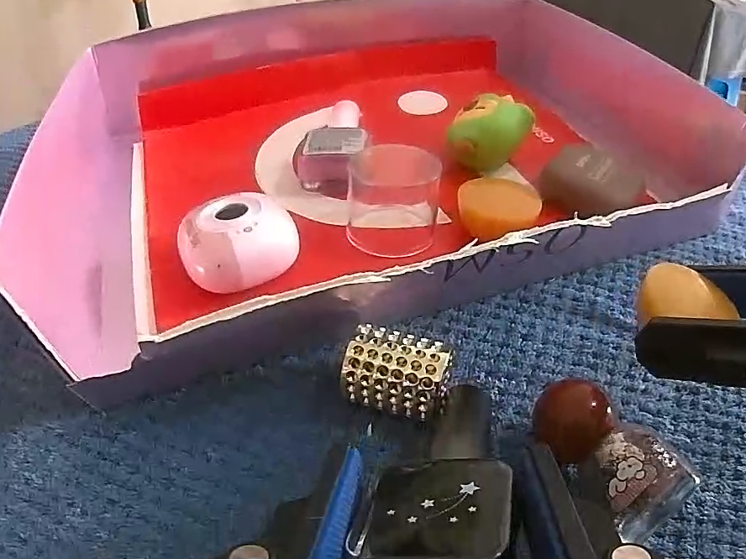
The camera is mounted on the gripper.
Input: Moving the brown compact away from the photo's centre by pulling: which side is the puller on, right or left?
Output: right
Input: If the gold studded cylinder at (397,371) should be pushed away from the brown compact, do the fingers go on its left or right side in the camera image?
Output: right
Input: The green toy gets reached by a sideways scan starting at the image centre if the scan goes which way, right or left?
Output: right
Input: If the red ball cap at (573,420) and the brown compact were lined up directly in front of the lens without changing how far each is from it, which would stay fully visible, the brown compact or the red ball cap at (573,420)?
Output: the red ball cap
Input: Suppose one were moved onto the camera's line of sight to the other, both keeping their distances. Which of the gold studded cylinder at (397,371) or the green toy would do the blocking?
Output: the gold studded cylinder
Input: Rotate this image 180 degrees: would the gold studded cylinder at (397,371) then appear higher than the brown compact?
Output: yes
